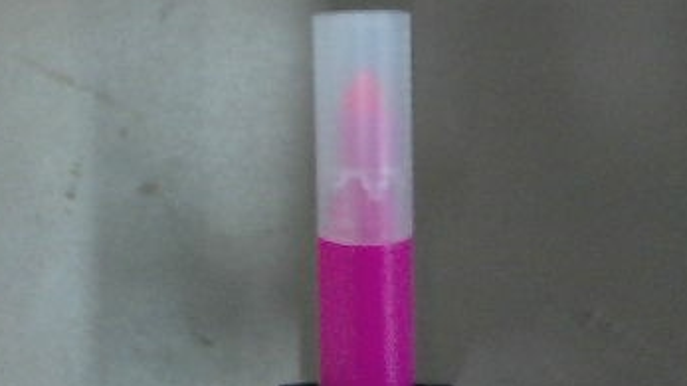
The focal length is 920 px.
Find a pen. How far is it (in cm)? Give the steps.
Position in the image: (361, 46)
Opposite edges: (320, 299), (413, 298)
Span in the image = sqrt((413 - 320)**2 + (299 - 298)**2) = 93 px
True span ~ 1.5 cm
Depth = focal length * true span / span in the image = 920 * 1.5 / 93 = 14.8 cm
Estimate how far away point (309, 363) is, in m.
0.18
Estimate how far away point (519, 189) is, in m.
0.18
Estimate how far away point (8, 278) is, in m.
0.18
